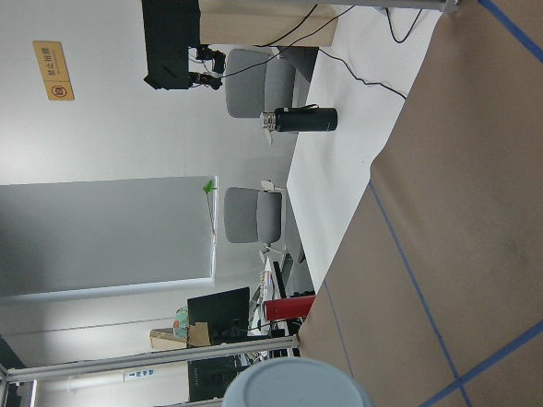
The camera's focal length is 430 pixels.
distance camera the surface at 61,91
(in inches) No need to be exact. 104 in
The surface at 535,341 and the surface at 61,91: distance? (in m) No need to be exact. 2.84 m
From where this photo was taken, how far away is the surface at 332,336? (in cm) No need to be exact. 113 cm
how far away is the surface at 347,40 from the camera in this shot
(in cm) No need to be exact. 117 cm
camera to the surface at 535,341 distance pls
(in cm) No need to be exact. 48 cm
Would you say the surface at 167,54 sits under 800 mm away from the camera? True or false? False
